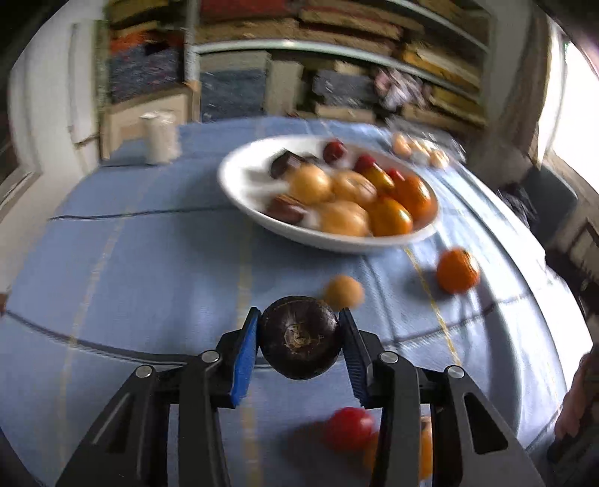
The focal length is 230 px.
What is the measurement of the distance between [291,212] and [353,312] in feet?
0.31

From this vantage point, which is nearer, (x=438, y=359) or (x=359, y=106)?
(x=438, y=359)

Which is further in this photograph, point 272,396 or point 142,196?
point 142,196

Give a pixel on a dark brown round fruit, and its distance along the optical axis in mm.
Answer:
[300,337], 103 mm

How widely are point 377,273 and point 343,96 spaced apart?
1264mm

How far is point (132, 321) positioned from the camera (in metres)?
0.14

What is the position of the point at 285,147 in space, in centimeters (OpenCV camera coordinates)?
(-2.3, -16.0, 31.5)

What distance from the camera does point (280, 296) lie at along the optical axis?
169 millimetres

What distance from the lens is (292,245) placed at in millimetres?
207

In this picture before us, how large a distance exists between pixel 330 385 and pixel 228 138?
1.498 ft

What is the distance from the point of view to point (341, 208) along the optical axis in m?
0.18

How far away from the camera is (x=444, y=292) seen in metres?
0.18

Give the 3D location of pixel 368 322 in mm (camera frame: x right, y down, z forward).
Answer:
(49, 49, 159)

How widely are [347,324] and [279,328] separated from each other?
32mm

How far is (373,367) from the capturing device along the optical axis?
0.07 metres

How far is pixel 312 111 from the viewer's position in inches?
46.18

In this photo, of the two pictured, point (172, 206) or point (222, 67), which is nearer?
point (172, 206)

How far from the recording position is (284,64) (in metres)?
0.93
